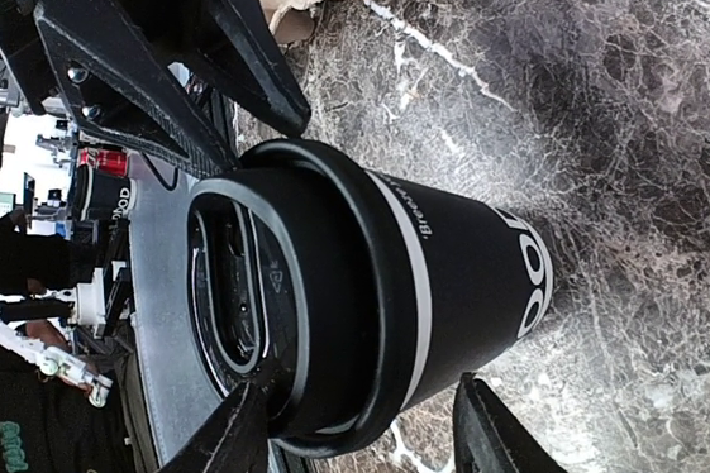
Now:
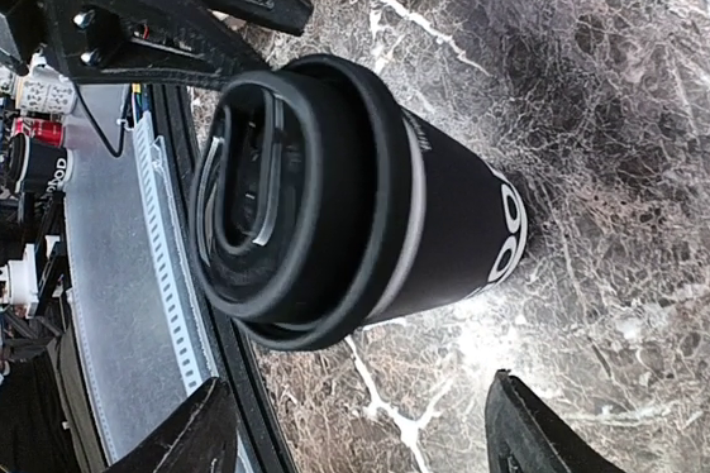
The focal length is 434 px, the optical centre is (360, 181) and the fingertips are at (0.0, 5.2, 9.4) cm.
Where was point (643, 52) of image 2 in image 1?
[680, 75]
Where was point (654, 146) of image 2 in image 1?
[695, 187]
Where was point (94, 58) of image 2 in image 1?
[94, 114]
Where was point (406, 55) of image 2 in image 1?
[430, 89]
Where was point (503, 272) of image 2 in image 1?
[530, 327]
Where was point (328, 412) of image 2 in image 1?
[357, 454]
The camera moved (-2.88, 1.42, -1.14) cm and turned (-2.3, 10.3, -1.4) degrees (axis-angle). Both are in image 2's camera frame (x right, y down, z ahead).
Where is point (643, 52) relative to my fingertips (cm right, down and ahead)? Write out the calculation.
In image 1: (680, 75)
Lens distortion: large, but it has little effect on this depth
Without the rotation = (680, 75) rotated by (2.3, -10.3, 1.4) degrees = (577, 75)
Parallax in x = 577 - 643 = -66 px
Pixels from centre = 577 - 360 = 217 px
Depth = (focal length × move right - pixels from centre × move ahead) / parallax = (434 × (-2.88) - 217 × (-1.14)) / (-66) = (-1249.92 - (-247.38)) / (-66) = -1002.54 / (-66) = 15.2 cm
Right of the camera ≈ 12.1 cm
Down from the camera ≈ -5.5 cm
Offset = (right, down, depth) - fingertips = (12.1, -5.5, 15.2) - (0.0, 5.2, 9.4) = (12.1, -10.7, 5.8) cm
Is that point where the fingertips would close? no
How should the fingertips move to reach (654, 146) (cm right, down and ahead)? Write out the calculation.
In image 1: (695, 187)
Lens distortion: large, but it has little effect on this depth
Without the rotation = (695, 187) rotated by (2.3, -10.3, 1.4) degrees = (585, 176)
Parallax in x = 585 - 654 = -69 px
Pixels from centre = 585 - 360 = 225 px
Depth = (focal length × move right - pixels from centre × move ahead) / parallax = (434 × (-2.88) - 225 × (-1.14)) / (-69) = (-1249.92 - (-256.5)) / (-69) = -993.42 / (-69) = 14.4 cm
Right of the camera ≈ 11.6 cm
Down from the camera ≈ -1.4 cm
Offset = (right, down, depth) - fingertips = (11.6, -1.4, 14.4) - (0.0, 5.2, 9.4) = (11.6, -6.6, 5.0) cm
Is that point where the fingertips would close? no
